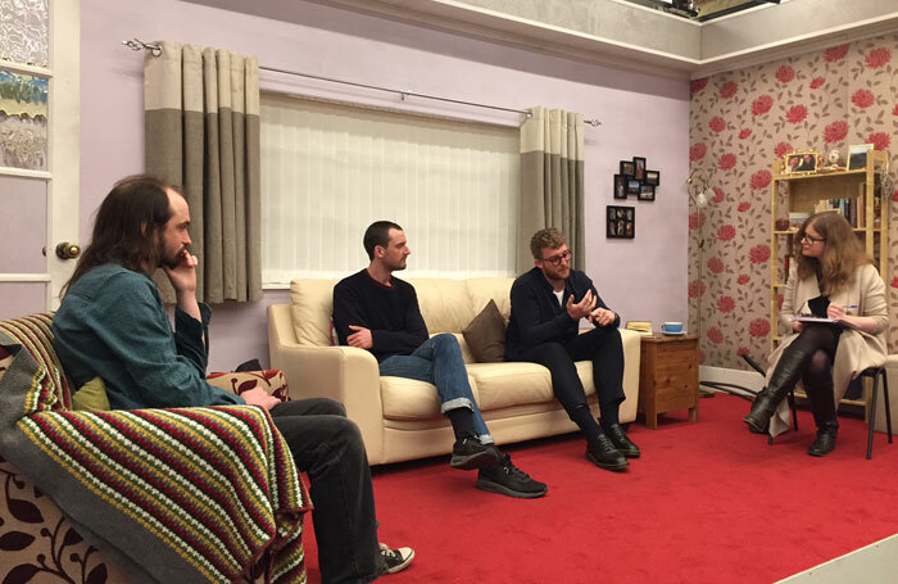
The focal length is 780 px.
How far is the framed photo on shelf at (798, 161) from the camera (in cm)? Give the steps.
Endpoints: (783, 163), (817, 162)
Physical size ≈ 22.2 cm
Size in pixels = √((817 − 783)² + (163 − 162)²) = 34 px
Distance = focal length × physical size / size in pixels = 780 × 22.2 / 34 = 509.3 cm
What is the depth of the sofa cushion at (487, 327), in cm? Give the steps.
Endpoints: (489, 300), (489, 363)
Physical size ≈ 33.0 cm
Size in pixels = 363 − 300 = 63 px
Distance = focal length × physical size / size in pixels = 780 × 33.0 / 63 = 408.6 cm
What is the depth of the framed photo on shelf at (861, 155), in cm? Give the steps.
Endpoints: (848, 149), (873, 149)
Physical size ≈ 15.6 cm
Size in pixels = 873 − 848 = 25 px
Distance = focal length × physical size / size in pixels = 780 × 15.6 / 25 = 486.7 cm
